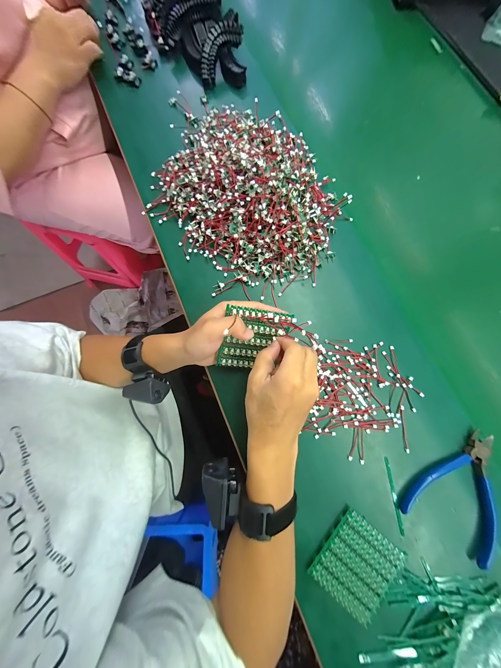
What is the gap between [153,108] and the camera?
0.421m

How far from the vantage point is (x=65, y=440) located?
27.3 centimetres

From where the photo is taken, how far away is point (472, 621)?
0.244 m

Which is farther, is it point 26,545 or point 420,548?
point 420,548

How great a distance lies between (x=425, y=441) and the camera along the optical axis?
11.42 inches

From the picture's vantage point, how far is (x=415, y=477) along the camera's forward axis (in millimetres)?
280

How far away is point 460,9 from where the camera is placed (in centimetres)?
49.1

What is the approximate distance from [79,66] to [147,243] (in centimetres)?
31.0

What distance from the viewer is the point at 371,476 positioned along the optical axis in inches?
11.13

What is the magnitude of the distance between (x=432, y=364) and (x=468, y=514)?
0.608 feet

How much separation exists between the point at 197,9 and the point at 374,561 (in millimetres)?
903

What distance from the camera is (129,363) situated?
0.295 meters

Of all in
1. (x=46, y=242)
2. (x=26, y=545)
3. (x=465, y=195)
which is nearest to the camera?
(x=26, y=545)

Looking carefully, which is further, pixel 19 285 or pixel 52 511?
pixel 19 285

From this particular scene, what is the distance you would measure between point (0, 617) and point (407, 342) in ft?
1.567

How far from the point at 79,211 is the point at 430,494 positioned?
0.845 metres

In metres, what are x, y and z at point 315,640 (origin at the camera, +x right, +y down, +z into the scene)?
(0.074, 0.347, 0.250)

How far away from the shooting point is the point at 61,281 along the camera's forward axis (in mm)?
1151

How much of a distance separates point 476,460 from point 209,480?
330 millimetres

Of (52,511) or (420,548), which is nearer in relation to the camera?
(52,511)

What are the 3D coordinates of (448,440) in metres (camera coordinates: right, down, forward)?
(0.260, 0.140, 0.290)

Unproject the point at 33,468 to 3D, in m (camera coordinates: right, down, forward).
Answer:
(-0.221, 0.137, 0.225)

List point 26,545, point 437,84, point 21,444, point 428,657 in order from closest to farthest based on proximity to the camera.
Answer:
point 26,545
point 21,444
point 428,657
point 437,84
